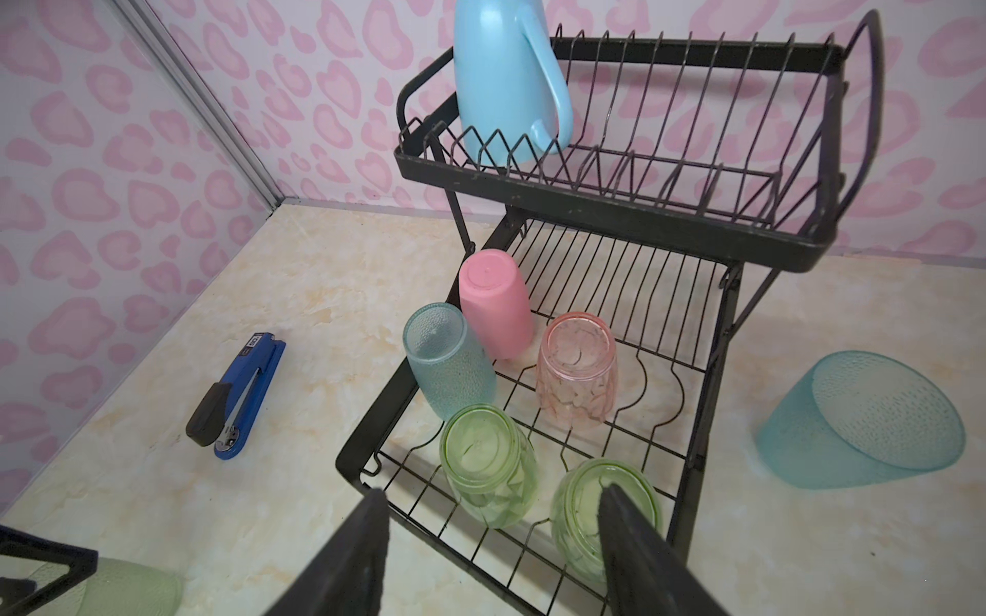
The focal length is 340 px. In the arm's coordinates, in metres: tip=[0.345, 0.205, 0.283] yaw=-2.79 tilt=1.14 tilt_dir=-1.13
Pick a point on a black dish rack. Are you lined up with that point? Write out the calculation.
Black dish rack: pixel (614, 208)
Where the gripper would land if lowered vertically: (542, 568)
Error right in the image ≈ 0.067 m
Error up in the image ≈ 0.140 m
Image right, in the arm's axes = (cos(yaw), sin(yaw)) = (cos(-2.79), sin(-2.79)) = (-0.939, -0.344)
Image up, in the arm's axes = (-sin(yaw), cos(yaw)) = (0.344, -0.939)
Move = error right · image right + error up · image up = 0.067 · (-0.939, -0.344) + 0.140 · (0.344, -0.939) = (-0.015, -0.155) m
New position = tip + move = (0.345, 0.205) + (-0.015, -0.155) = (0.330, 0.050) m
Distance to move = √((-0.015)² + (-0.155)²) = 0.156 m
Lined up (within 0.02 m)? 0.156 ≥ 0.02, so no
